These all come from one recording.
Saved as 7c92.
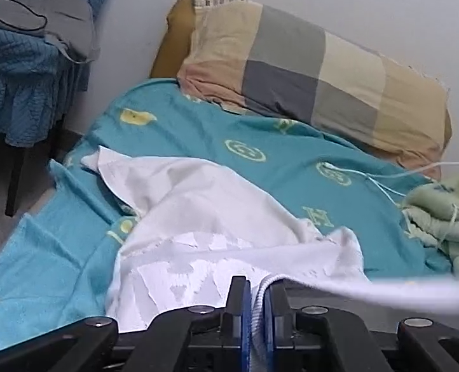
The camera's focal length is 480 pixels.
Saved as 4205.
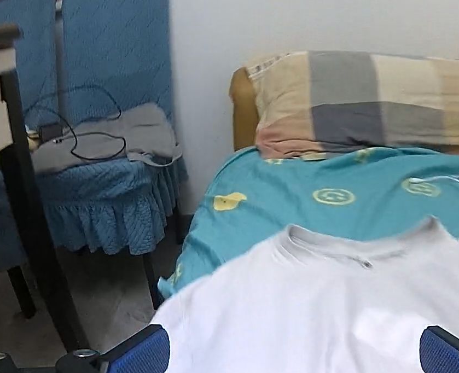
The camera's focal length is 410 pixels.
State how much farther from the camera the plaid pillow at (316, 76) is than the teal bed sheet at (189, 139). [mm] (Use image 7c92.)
317 mm
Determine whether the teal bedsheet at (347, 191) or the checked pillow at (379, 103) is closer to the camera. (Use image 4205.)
the teal bedsheet
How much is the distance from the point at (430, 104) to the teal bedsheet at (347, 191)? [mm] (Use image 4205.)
404 mm
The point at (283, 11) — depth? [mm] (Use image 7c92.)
1143 mm
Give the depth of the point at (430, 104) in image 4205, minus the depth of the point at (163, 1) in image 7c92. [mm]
-330 mm
